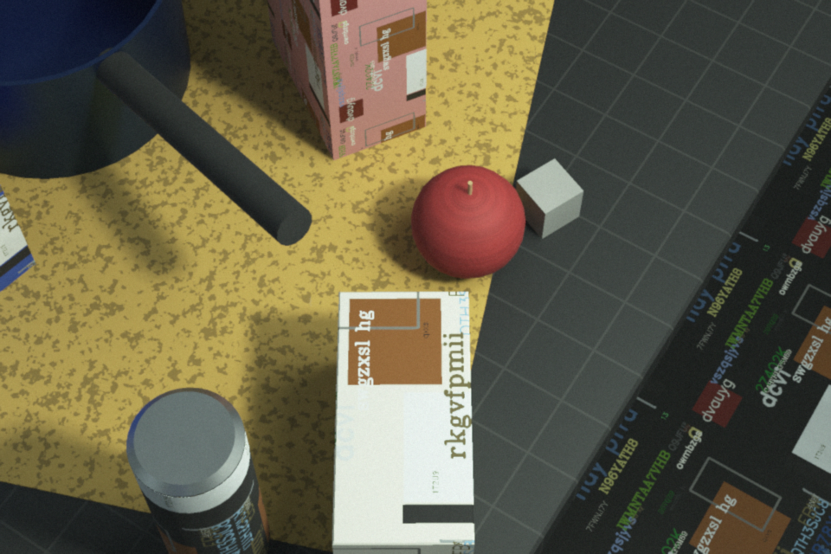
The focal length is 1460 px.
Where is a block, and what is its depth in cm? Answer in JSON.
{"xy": [549, 198], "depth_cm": 84.0}
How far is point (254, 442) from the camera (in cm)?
79.3
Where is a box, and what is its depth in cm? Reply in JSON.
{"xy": [403, 424], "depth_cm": 71.2}
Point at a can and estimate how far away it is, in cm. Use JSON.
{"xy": [198, 474], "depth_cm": 64.0}
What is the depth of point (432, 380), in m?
0.724
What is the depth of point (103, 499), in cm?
77.7
